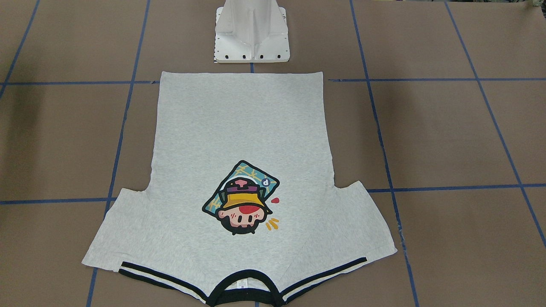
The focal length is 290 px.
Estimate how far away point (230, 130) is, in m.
0.92
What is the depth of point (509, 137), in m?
0.96
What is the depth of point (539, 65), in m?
1.09
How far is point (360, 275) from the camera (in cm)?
75.4
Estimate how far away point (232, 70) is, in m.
1.02
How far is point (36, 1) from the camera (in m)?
1.10
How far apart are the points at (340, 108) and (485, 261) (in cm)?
58.5
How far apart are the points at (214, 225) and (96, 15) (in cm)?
91.1
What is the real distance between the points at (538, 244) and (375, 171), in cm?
47.1
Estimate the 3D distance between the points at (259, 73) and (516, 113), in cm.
88.5
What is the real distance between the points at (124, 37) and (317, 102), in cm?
73.1
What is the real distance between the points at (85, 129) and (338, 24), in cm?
94.9
